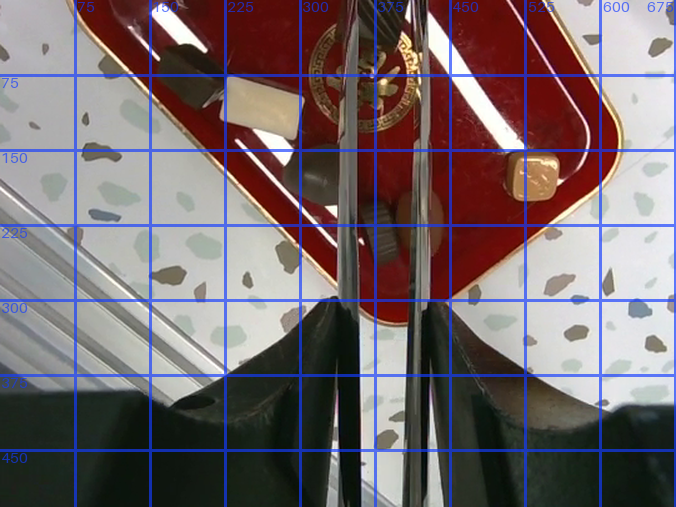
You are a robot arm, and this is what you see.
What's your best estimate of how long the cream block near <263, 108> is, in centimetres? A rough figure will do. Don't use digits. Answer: Four centimetres.
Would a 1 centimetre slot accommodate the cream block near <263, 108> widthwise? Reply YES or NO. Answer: NO.
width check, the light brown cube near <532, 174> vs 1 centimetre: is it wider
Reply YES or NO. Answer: YES.
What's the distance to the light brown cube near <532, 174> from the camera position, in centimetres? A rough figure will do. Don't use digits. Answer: Twenty-six centimetres.
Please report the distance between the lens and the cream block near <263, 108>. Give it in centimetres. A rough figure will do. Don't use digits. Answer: Twenty-three centimetres.
